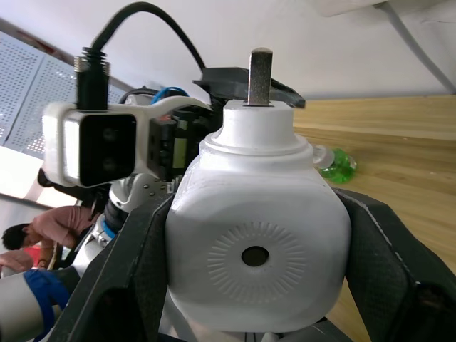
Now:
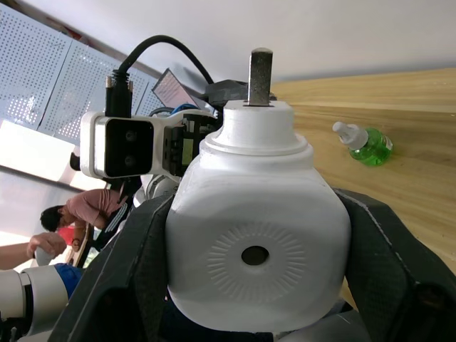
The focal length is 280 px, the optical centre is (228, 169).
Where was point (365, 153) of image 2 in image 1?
[333, 172]
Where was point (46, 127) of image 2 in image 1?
[14, 143]
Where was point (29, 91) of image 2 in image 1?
out of view
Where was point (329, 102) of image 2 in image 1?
[299, 123]
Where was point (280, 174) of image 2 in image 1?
moved
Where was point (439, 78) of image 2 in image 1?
[393, 105]
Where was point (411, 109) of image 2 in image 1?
[371, 132]
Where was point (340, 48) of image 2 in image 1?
[308, 75]
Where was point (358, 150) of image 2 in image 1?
[326, 169]
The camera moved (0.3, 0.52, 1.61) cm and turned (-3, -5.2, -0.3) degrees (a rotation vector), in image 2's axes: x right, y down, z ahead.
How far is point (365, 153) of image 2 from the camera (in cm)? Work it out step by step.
In image 1: (333, 172)
Lens distortion: small
Without the rotation = (333, 172) rotated by (3, 5.2, 0.3) degrees = (363, 158)
Parallax in y = 158 - 153 = 5 px, too small to triangulate
Depth by eye ≈ 34.4 cm
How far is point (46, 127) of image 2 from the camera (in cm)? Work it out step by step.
In image 1: (14, 143)
Lens distortion: small
Without the rotation = (14, 143) rotated by (3, 5.2, 0.3) degrees = (51, 129)
Parallax in x = 51 - 46 = 5 px, too small to triangulate
Depth by eye ≈ 107.5 cm
